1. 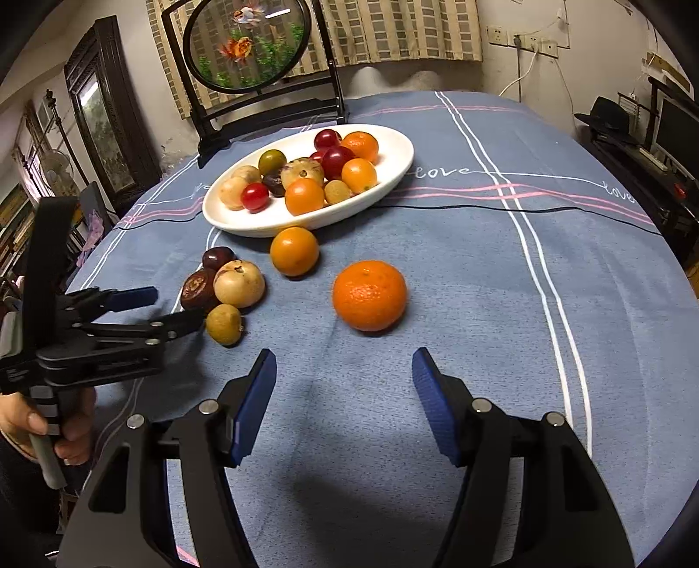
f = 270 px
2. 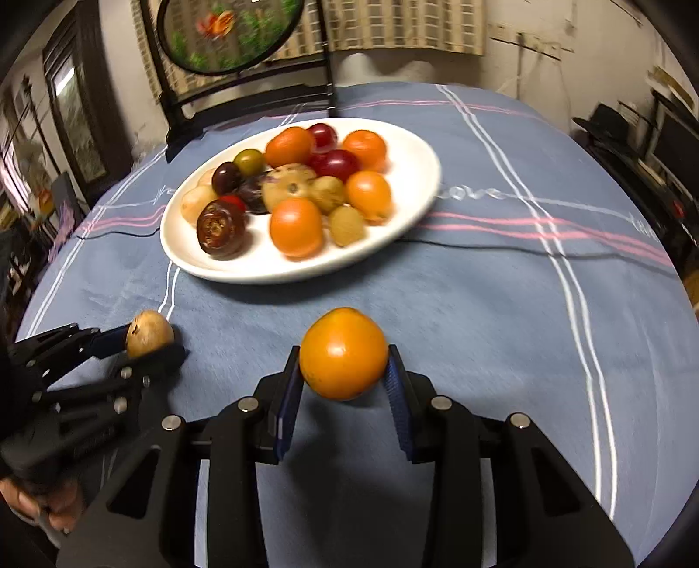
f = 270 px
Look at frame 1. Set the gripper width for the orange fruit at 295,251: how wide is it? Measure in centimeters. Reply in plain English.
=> To grasp the orange fruit at 295,251, the gripper must open about 3.8 centimetres.
